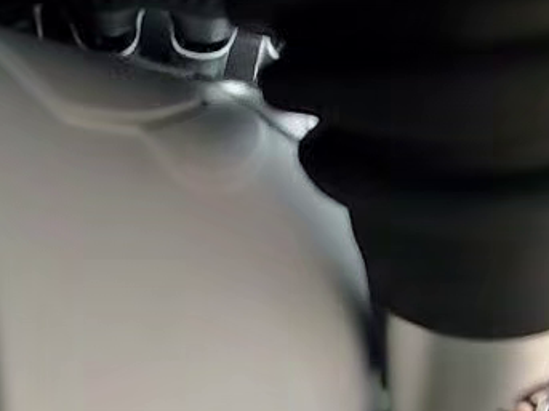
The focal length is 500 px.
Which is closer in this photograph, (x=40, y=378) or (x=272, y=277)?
(x=40, y=378)

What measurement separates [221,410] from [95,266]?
0.026 m

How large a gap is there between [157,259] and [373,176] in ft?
0.095

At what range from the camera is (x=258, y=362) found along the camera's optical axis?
2.74 inches

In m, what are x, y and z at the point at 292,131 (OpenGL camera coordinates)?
(0.002, 0.011, -0.081)

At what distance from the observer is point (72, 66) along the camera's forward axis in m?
0.072

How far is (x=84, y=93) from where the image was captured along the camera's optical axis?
0.227 ft

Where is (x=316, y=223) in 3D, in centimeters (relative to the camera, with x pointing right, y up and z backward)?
(0.6, -0.3, -8.1)

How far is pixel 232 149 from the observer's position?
0.078m

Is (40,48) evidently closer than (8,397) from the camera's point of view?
No

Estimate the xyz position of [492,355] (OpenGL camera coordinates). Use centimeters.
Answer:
(2.8, -2.0, -6.9)

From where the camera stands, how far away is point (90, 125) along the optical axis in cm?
6.7

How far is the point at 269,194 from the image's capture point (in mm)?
78

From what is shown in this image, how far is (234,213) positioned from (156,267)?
1.6 centimetres

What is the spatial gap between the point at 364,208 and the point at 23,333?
44 mm

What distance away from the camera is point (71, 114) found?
6.5 centimetres

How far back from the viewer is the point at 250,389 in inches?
2.70

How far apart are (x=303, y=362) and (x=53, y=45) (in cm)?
6.1

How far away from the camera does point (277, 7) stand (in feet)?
0.221

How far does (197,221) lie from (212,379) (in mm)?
22
